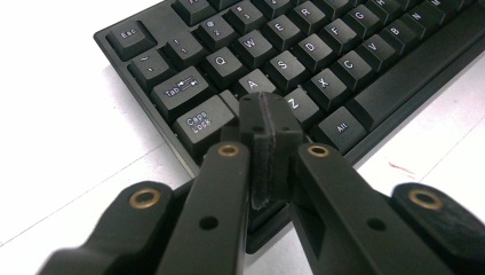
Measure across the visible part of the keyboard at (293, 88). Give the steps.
Actual size ≈ 15.5 cm
Edges: (128, 88), (439, 88)
Size in pixels = 439 - 128 = 311 px
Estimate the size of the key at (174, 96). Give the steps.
Actual size ≈ 2.5 cm
Edges: (157, 108), (203, 78)
Size in pixels = sqrt((203 - 157)^2 + (108 - 78)^2) = 55 px
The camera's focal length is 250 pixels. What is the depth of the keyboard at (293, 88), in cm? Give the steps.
Distance from the camera = focal length * actual size / size in pixels = 250 * 15.5 / 311 = 12.5 cm
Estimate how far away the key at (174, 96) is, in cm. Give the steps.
Distance from the camera = focal length * actual size / size in pixels = 250 * 2.5 / 55 = 11.4 cm
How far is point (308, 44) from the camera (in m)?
0.124
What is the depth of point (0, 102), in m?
0.123
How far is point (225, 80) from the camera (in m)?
0.115
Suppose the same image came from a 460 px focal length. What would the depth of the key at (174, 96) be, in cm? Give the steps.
Distance from the camera = focal length * actual size / size in pixels = 460 * 2.5 / 55 = 20.9 cm
